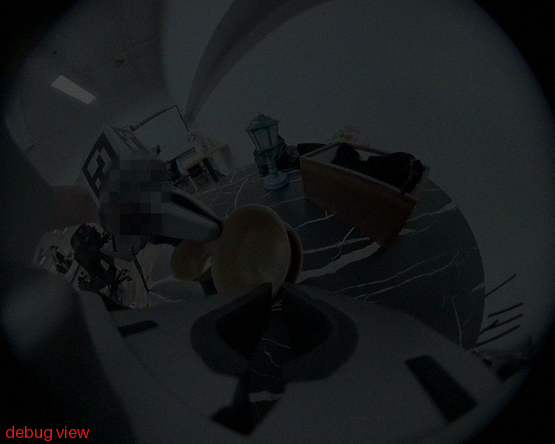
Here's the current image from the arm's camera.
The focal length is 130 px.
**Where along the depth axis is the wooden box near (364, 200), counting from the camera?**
16.2 cm.

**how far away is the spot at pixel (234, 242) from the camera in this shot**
16.5 cm.

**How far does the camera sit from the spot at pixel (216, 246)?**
15.6 cm.

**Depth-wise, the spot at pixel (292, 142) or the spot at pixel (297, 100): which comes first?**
The spot at pixel (297, 100).

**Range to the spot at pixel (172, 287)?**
20.6 cm.

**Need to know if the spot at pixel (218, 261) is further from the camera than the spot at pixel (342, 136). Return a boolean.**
False

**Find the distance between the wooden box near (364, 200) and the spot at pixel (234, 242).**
18.6 cm.

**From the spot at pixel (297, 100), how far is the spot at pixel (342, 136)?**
36.5 cm.

